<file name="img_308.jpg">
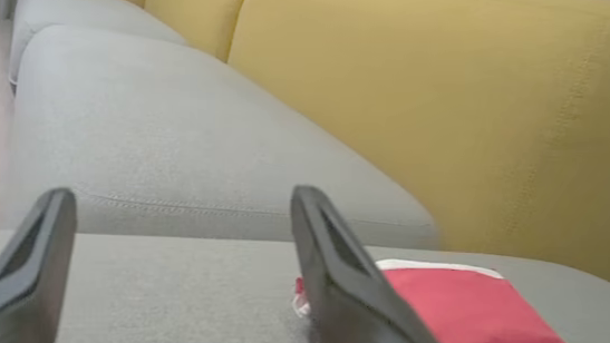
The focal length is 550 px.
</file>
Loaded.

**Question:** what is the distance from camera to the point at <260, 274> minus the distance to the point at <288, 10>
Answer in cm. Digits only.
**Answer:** -98.6

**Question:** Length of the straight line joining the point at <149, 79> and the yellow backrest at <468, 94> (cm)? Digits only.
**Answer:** 52.6

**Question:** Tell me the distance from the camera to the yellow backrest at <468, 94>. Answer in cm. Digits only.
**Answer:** 88.2

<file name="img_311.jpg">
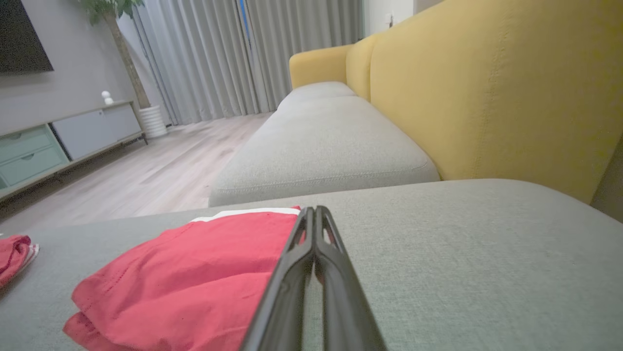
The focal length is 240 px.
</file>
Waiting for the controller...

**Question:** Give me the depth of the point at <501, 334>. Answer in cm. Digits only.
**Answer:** 16.6

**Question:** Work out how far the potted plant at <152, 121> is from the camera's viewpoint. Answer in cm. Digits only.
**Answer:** 278.8

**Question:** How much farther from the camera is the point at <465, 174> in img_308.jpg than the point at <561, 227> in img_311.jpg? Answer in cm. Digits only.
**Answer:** 60.6

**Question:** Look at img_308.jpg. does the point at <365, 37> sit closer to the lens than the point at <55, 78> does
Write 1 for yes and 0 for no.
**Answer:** 0

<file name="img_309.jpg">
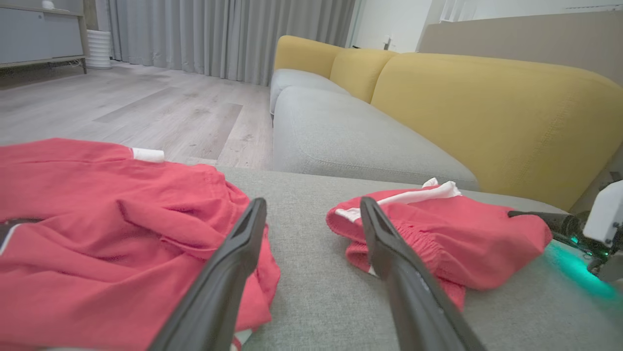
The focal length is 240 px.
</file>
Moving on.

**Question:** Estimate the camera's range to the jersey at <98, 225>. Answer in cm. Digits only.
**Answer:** 13.6

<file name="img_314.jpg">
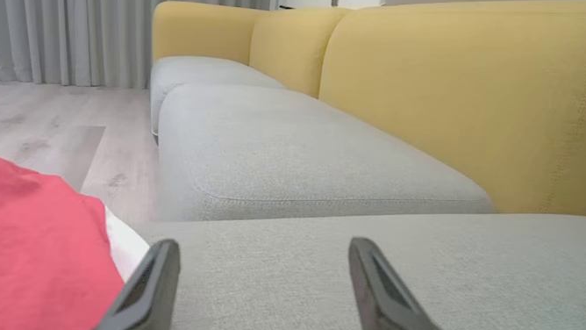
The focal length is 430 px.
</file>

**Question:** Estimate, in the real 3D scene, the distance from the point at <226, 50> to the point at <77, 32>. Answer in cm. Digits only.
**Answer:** 131.0

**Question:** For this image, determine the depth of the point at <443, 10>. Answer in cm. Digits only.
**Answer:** 114.8

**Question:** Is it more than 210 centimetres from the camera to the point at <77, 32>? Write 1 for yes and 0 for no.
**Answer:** 1

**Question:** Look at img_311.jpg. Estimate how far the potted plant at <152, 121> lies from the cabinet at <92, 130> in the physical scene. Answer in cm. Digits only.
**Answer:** 81.5

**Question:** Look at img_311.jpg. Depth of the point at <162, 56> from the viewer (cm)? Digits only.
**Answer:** 315.8

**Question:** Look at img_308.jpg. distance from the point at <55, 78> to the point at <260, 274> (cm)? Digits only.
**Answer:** 68.1

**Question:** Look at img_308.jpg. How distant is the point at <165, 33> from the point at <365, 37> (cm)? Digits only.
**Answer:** 89.9

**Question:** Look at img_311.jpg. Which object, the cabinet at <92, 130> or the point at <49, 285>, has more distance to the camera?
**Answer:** cabinet at <92, 130>

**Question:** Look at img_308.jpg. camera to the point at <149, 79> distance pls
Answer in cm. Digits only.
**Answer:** 96.4

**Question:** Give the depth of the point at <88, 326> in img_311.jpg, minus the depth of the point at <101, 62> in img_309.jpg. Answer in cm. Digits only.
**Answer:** -208.4

